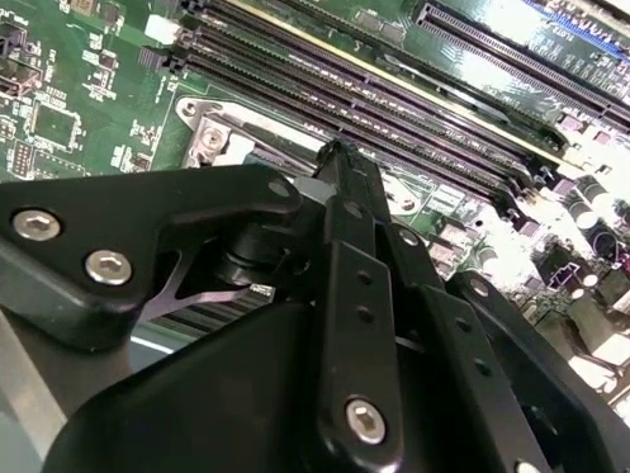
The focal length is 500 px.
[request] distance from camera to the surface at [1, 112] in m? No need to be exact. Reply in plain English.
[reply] Somewhere near 0.19 metres.
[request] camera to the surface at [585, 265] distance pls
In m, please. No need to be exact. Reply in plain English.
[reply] Close to 0.22 metres.
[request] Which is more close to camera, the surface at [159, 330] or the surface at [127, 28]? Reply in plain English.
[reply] The surface at [127, 28] is closer to the camera.
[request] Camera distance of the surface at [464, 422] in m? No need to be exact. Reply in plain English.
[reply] 0.08 metres or so.
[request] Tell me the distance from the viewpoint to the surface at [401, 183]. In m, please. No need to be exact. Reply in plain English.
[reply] Close to 0.20 metres.
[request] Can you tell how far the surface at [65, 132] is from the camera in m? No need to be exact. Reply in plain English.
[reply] Its depth is about 0.19 metres.
